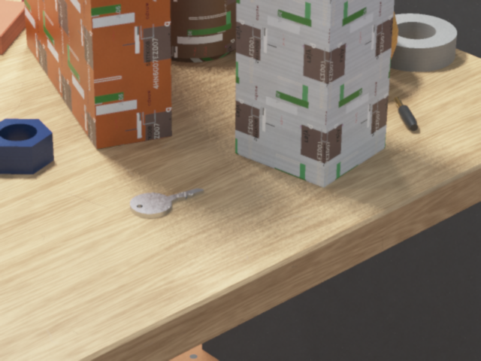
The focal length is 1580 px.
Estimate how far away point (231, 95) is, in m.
1.114
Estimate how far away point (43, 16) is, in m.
1.118
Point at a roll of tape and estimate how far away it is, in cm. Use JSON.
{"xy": [423, 43], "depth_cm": 114.7}
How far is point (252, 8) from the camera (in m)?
0.979
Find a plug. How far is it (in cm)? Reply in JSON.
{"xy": [406, 115], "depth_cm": 107.3}
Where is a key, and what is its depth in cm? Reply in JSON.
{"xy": [158, 203], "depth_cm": 97.5}
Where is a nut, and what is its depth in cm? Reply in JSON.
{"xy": [25, 146], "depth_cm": 100.2}
